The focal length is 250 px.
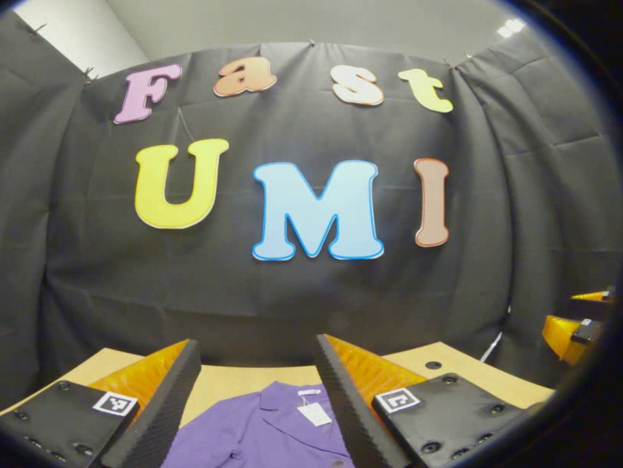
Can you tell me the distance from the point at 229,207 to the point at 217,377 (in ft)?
1.91

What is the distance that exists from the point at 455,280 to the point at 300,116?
0.87m

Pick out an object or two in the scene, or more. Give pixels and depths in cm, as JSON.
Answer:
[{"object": "small white tag", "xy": [316, 412], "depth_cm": 45.2}]

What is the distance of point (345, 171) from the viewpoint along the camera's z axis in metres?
0.76

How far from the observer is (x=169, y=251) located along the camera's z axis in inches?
27.11

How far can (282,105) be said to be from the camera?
31.23 inches

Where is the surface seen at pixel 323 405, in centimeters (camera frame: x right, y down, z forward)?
(6.2, 47.6, 47.5)

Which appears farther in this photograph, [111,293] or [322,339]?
[111,293]

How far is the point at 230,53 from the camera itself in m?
0.82

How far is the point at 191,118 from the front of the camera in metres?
0.76

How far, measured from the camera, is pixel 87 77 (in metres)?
0.70

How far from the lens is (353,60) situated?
2.823 ft

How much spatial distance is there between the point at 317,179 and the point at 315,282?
1.167ft

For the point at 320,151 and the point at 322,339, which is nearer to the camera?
the point at 322,339

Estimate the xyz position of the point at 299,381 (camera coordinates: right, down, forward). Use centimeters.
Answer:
(-0.9, 45.8, 56.9)

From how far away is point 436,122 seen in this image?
84.1 cm

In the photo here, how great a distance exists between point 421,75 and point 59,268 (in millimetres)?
1912
